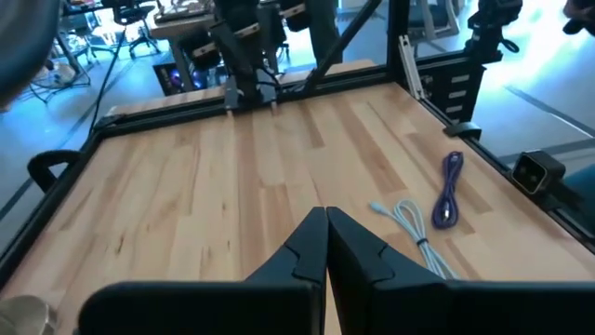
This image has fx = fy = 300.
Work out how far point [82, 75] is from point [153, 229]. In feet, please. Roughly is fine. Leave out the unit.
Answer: 14
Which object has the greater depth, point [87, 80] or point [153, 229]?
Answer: point [87, 80]
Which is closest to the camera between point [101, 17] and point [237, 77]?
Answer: point [237, 77]
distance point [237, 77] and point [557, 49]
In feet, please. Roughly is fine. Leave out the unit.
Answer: 11
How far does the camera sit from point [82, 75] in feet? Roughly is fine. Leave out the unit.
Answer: 12
